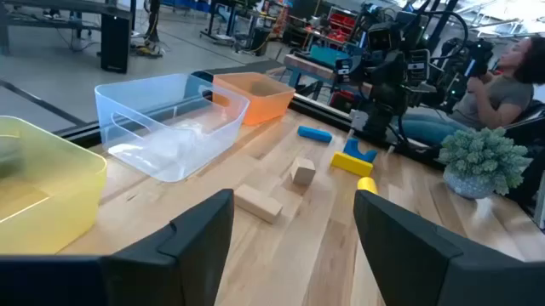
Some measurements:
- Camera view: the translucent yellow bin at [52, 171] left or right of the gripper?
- left
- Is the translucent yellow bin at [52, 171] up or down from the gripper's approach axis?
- down
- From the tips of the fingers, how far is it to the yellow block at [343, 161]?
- 43.1 centimetres
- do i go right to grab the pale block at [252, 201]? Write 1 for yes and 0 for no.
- 0
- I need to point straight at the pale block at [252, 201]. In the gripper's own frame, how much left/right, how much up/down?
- 3.8 centimetres to the left, then 11.3 centimetres down
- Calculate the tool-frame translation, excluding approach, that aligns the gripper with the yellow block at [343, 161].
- 12.0 centimetres to the right, then 13.3 centimetres down
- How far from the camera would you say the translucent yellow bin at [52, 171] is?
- 26.4 centimetres
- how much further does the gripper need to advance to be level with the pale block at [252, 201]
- 20.3 centimetres
